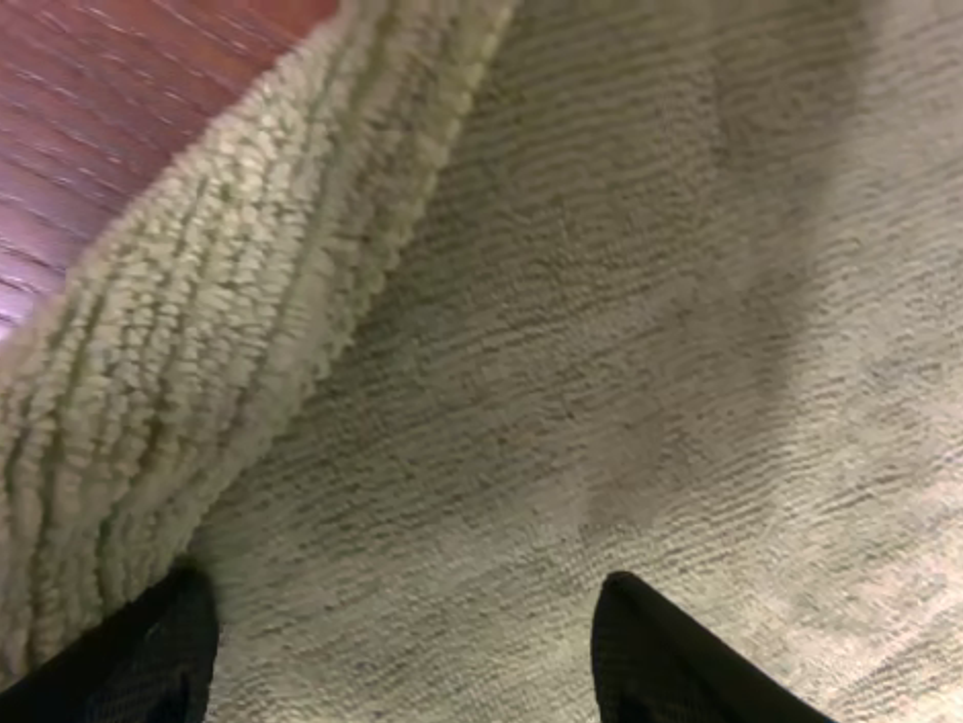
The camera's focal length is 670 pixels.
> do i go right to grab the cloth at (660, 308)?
yes
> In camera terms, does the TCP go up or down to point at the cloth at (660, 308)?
up
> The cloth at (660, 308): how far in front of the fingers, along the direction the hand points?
approx. 0.027 metres
